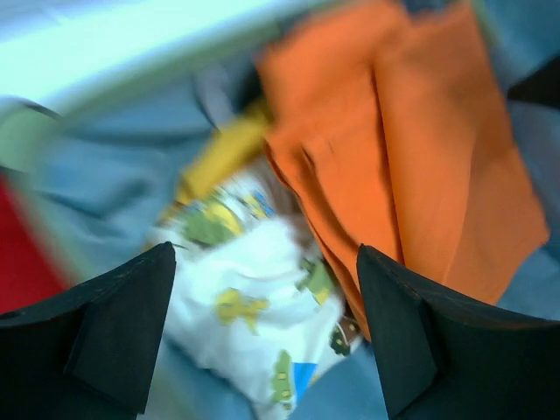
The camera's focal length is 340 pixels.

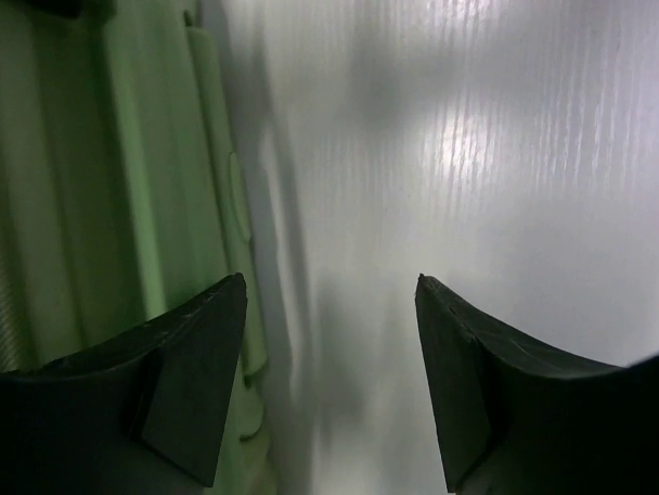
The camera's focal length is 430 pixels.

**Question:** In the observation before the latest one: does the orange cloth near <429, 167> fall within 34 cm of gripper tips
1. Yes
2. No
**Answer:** 1.

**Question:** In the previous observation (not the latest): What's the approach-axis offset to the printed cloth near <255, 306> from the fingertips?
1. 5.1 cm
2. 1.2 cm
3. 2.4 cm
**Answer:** 3.

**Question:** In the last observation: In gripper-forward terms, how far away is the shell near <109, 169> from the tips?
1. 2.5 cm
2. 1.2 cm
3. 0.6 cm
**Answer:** 1.

